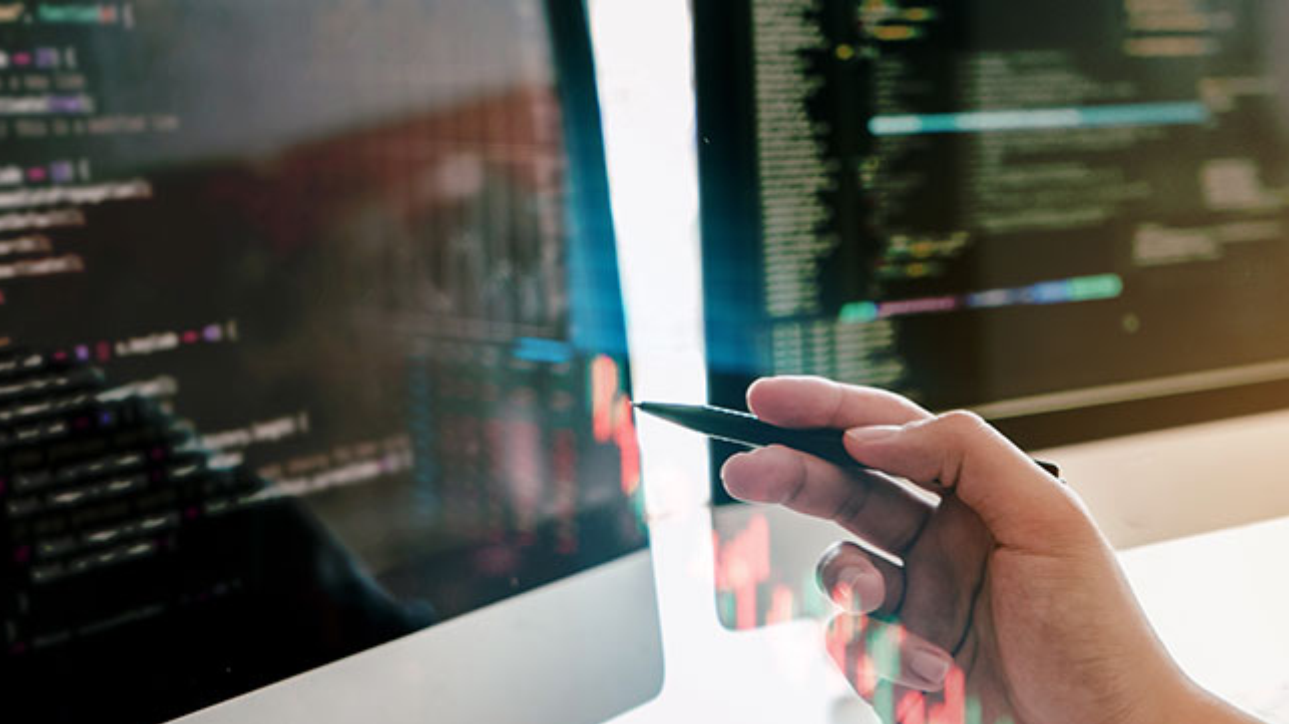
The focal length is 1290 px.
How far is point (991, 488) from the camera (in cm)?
43.2
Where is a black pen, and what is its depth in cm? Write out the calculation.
Pixel: (764, 432)
Edges: (636, 404), (1057, 476)
Size in the image = √((1057 − 636)² + (476 − 404)²) = 427 px
Real size ≈ 13.5 cm
Distance = focal length × real size / size in the image = 1290 × 13.5 / 427 = 40.8 cm
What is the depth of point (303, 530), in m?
0.350
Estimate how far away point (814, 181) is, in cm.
54.3
